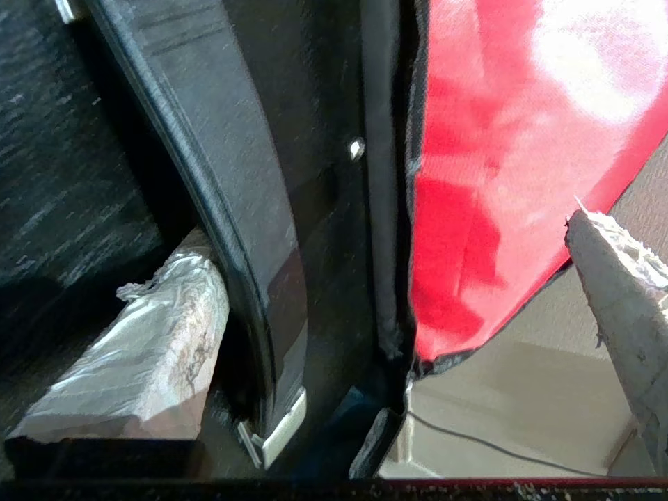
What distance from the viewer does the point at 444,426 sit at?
603 millimetres

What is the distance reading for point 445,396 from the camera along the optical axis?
0.56 m

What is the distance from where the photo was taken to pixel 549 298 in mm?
390

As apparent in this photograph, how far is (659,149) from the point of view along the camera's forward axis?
0.28 meters
